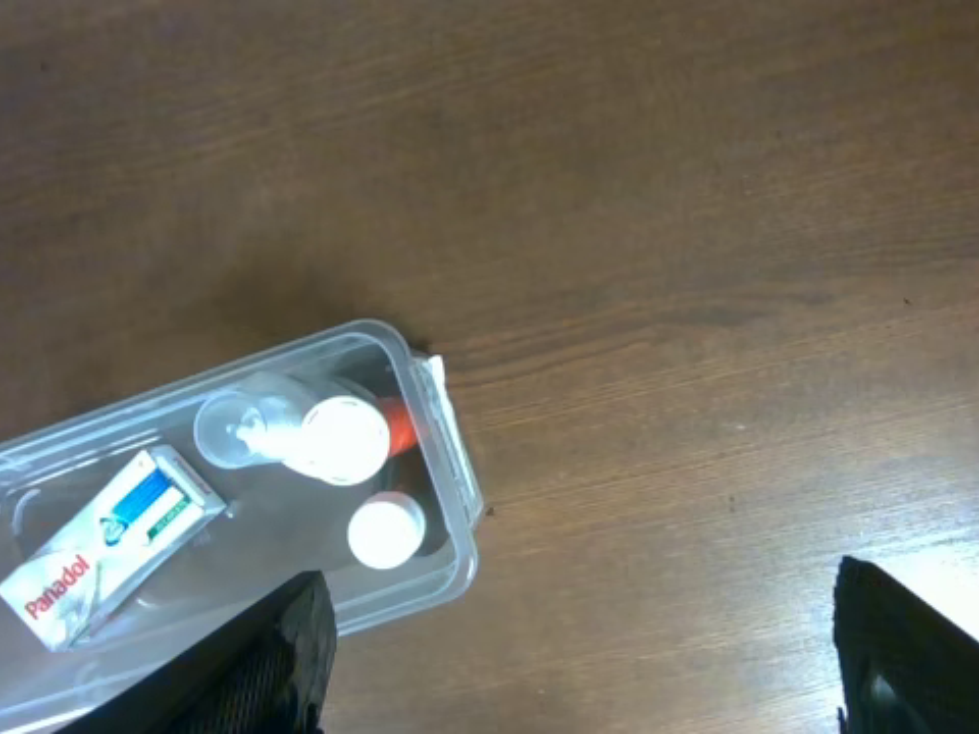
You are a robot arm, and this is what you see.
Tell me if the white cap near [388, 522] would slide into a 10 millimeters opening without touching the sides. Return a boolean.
False
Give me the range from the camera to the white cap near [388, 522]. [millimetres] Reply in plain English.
In camera coordinates, the white cap near [388, 522] has a depth of 280 millimeters.
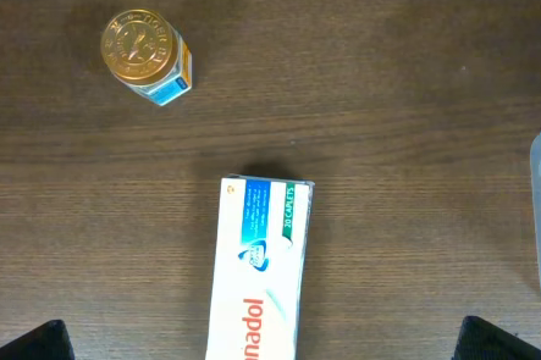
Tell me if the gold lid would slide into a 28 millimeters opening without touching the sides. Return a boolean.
False
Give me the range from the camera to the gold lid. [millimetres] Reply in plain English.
In camera coordinates, the gold lid has a depth of 207 millimeters.
